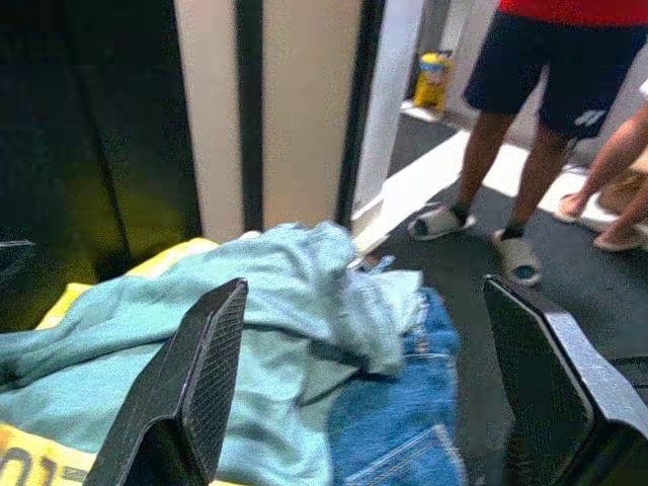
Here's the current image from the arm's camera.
1. Work out how far the surface at (73, 14) is from the camera's viewpoint. Give it in cm. Tell me briefly.
It's roughly 27.1 cm from the lens.
2. The surface at (513, 251) nearer to the lens than the surface at (29, 192)? (Y/N)
N
3. Tell me how far into the scene the surface at (263, 89) sits, measured from the camera. Give it in cm. Tell me briefly.
Roughly 82.0 cm.
4. Depth reading at the surface at (274, 24) in cm? Tell me briefly.
Around 76.2 cm.
